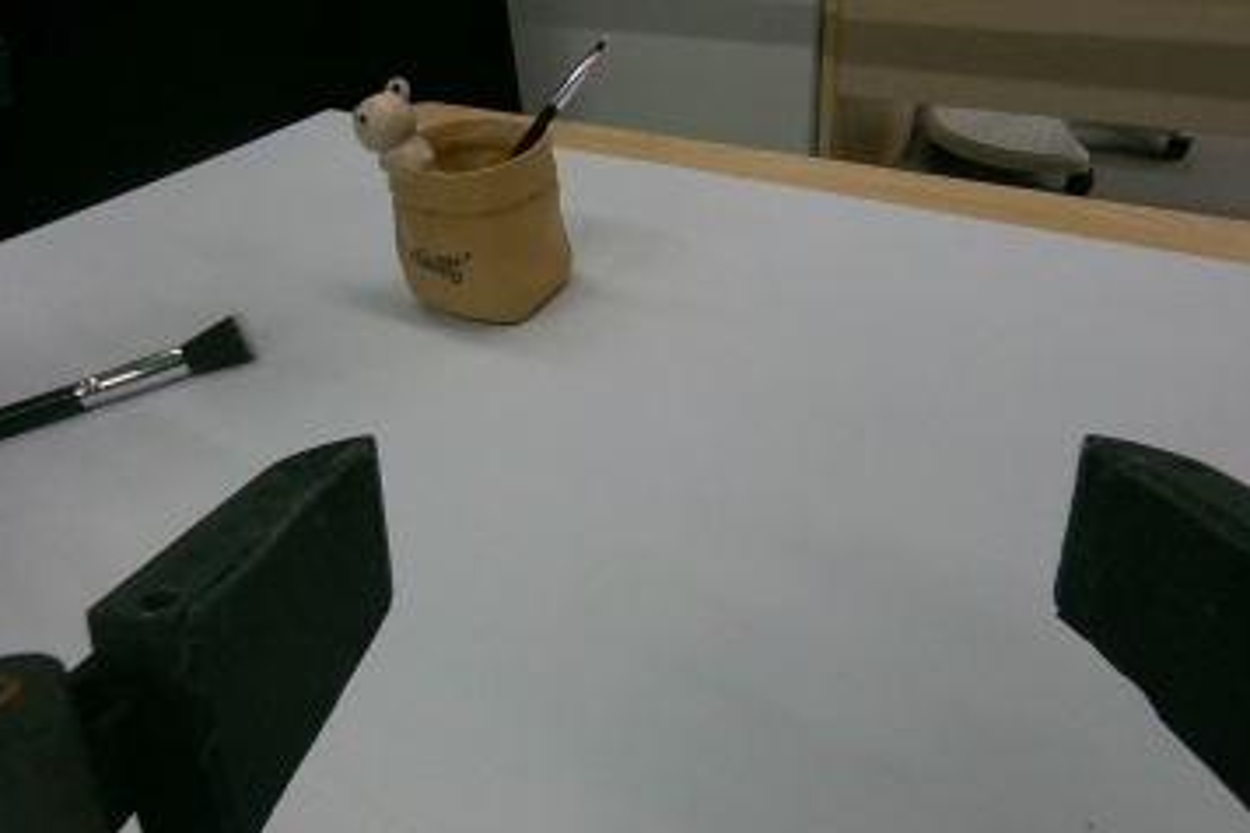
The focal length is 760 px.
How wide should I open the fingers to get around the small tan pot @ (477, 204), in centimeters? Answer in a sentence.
The estimated width of the small tan pot @ (477, 204) is 7.6 centimeters.

